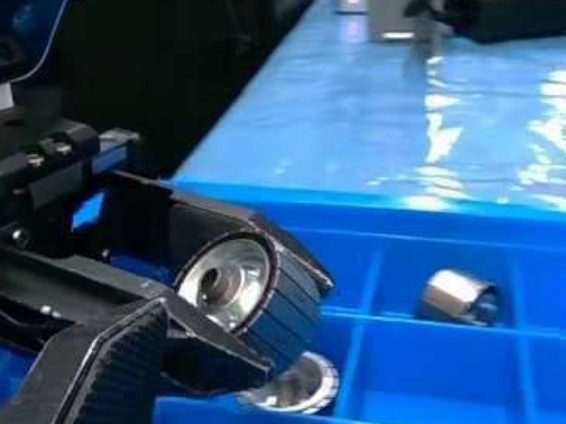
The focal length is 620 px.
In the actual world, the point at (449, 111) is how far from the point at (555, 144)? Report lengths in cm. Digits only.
10.2
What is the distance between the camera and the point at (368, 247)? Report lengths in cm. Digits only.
24.1
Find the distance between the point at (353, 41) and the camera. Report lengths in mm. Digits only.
768
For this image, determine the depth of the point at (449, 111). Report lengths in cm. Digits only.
51.1
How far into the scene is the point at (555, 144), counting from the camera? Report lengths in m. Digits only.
0.433
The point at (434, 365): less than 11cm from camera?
Nope.
